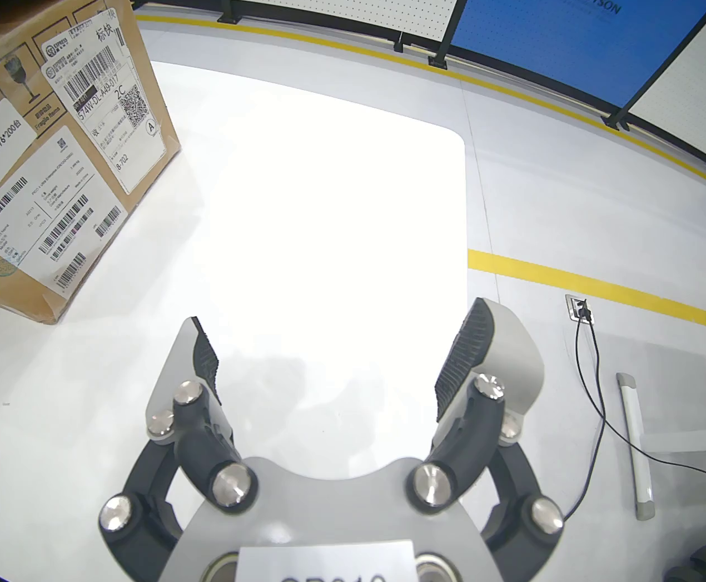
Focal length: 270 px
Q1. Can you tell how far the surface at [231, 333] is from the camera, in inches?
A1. Around 8.9 inches.

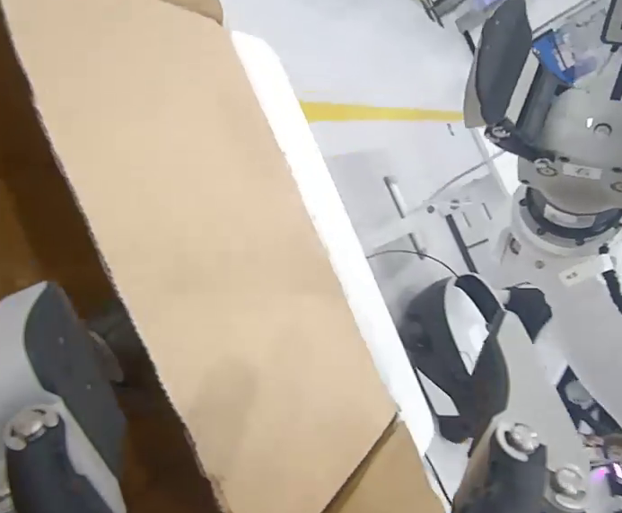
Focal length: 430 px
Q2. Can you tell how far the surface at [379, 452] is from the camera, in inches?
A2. Around 8.2 inches.

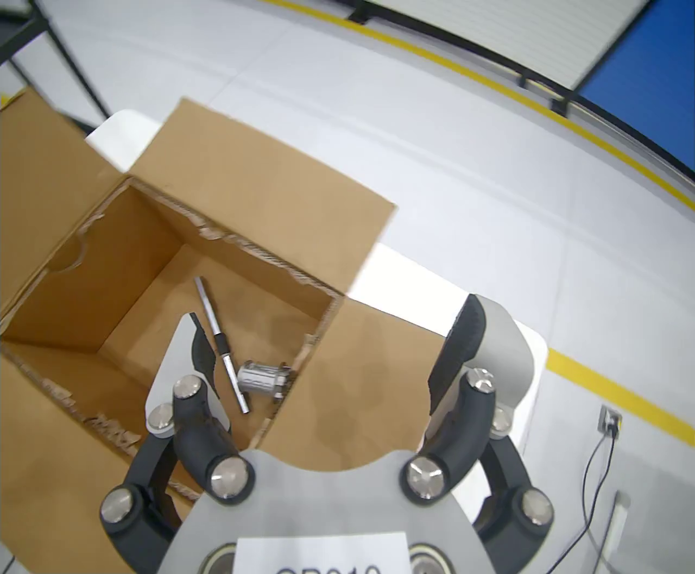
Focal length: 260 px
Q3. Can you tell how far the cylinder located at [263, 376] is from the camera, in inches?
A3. Around 13.6 inches.

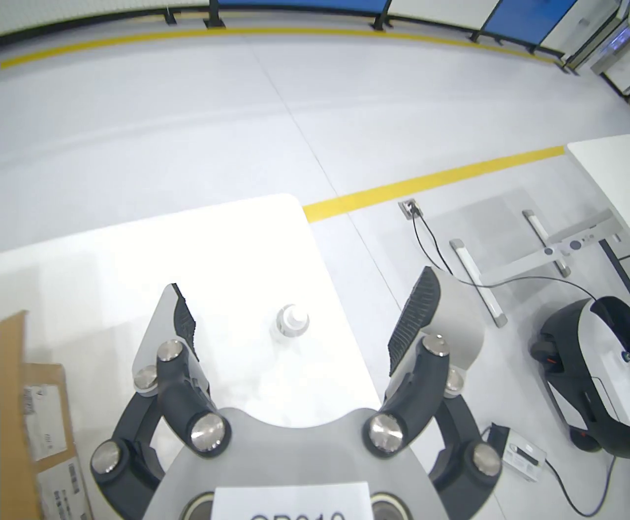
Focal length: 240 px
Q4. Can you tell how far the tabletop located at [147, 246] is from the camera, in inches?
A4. Around 13.9 inches.

